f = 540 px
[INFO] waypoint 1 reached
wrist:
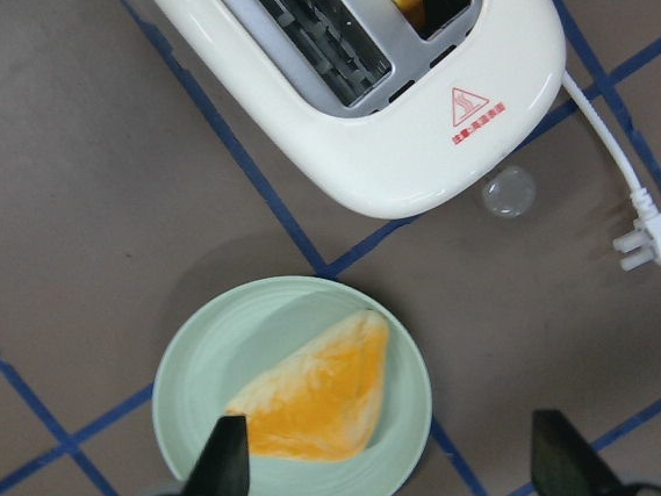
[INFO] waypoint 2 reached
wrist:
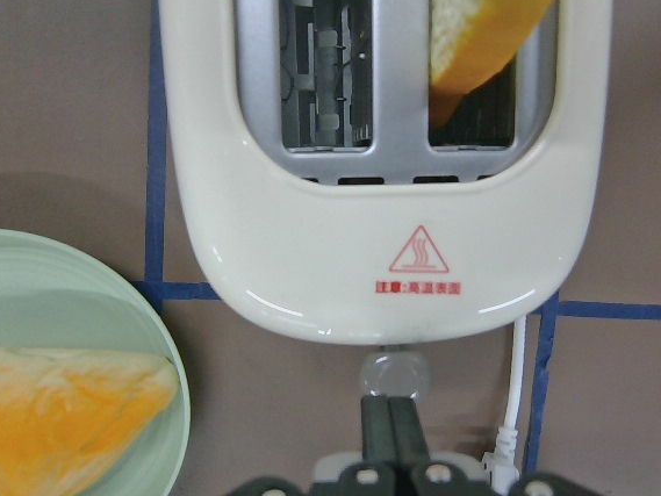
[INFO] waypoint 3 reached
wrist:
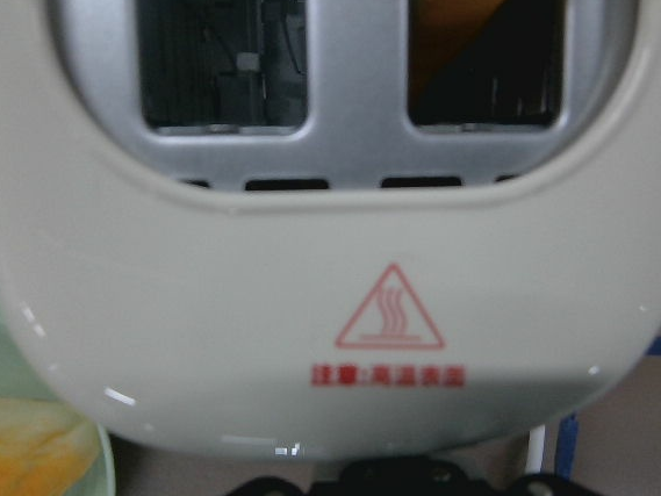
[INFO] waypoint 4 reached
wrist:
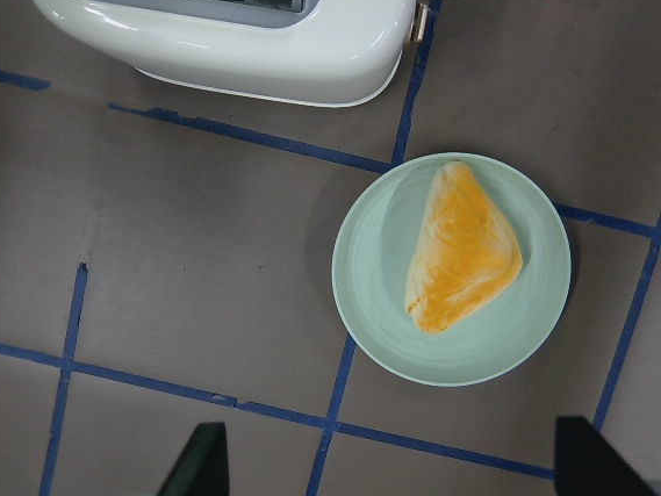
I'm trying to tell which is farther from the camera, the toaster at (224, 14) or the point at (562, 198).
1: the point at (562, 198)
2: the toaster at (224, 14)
1
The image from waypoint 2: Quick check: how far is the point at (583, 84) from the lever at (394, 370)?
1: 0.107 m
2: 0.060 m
1
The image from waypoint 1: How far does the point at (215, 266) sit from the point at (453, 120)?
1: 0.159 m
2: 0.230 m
2
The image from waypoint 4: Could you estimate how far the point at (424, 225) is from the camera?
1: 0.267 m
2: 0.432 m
2
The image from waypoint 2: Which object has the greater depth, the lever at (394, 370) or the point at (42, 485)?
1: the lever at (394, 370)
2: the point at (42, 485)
2
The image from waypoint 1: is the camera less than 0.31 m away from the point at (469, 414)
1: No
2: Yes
1
